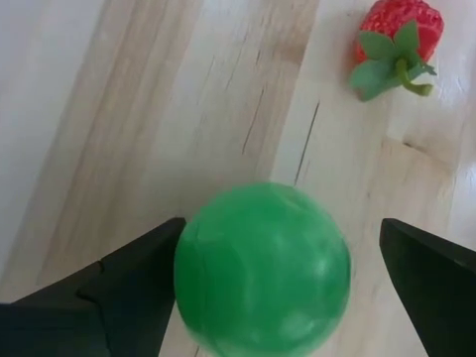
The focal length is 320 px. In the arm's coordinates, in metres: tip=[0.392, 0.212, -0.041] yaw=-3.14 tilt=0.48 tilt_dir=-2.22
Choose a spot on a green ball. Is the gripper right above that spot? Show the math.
Green ball: at (263, 268)
Where the gripper would land: (294, 233)
Error right in the picture ≈ -0.020 m
Error up in the picture ≈ -0.003 m
Picture right, in the arm's axes = (cos(yaw), sin(yaw)) = (cos(-3.14), sin(-3.14)) = (-1.000, -0.002)
Picture up, in the arm's axes = (-sin(yaw), cos(yaw)) = (0.002, -1.000)
Move = error right · picture right + error up · picture up = -0.020 · (-1.000, -0.002) + (-0.003) · (0.002, -1.000) = (0.020, 0.003) m
New position = tip + move = (0.392, 0.212) + (0.020, 0.003) = (0.412, 0.215) m
Length of the move = √(0.020² + 0.003²) = 0.02022 m
Lined up (within 0.02 m)? 0.02022 ≥ 0.02, so no
